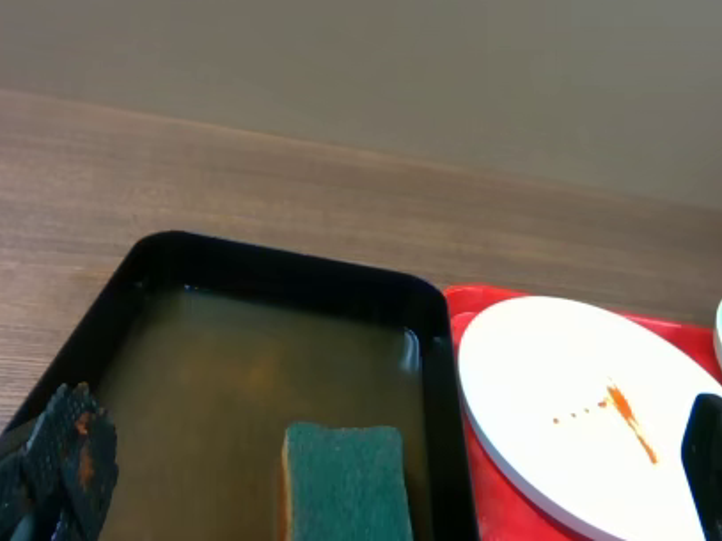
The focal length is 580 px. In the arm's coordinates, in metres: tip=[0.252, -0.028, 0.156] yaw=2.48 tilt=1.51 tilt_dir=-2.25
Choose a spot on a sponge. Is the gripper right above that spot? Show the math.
Sponge: at (345, 479)
Where the gripper would land: below the picture
Offset right in the picture ≈ 0.011 m
Offset up in the picture ≈ 0.091 m
Picture right, in the arm's axes = (cos(yaw), sin(yaw)) = (cos(2.48), sin(2.48)) = (-0.789, 0.614)
Picture up, in the arm's axes = (-sin(yaw), cos(yaw)) = (-0.614, -0.789)
Move = offset right · picture right + offset up · picture up = 0.011 · (-0.789, 0.614) + 0.091 · (-0.614, -0.789) = (-0.065, -0.065) m
Goal = tip + move = (0.252, -0.028) + (-0.065, -0.065) = (0.187, -0.093) m
Distance to move = √((-0.065)² + (-0.065)²) = 0.092 m
Lined up (within 0.02 m)? 0.092 ≥ 0.02, so no
